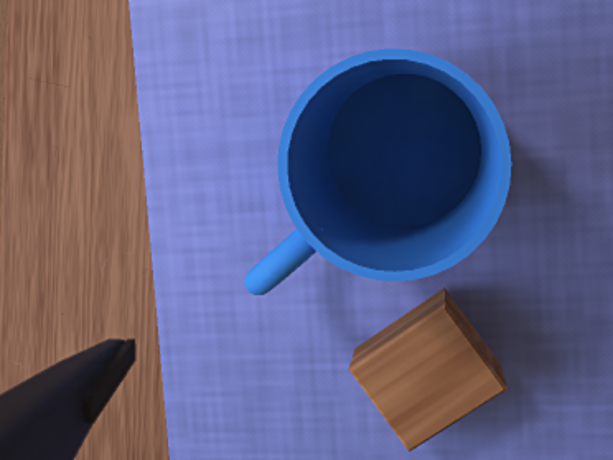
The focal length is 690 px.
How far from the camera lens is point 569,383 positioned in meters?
0.29

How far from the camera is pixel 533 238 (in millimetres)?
280

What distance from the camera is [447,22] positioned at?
271mm

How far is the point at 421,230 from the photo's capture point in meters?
0.27

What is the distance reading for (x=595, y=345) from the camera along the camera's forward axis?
0.927 ft

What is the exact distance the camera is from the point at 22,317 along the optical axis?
32.9 centimetres

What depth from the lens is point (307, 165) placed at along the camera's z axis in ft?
0.78

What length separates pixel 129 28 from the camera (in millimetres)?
296

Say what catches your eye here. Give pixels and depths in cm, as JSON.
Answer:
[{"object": "block", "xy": [427, 370], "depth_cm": 26.9}, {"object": "mug", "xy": [388, 170], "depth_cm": 28.2}]
